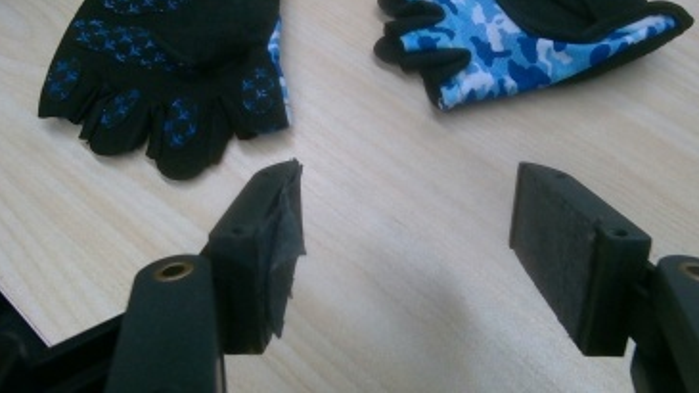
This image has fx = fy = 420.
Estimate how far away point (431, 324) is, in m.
0.13
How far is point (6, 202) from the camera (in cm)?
14.1
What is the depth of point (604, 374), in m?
0.13
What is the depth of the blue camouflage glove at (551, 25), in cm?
16.7
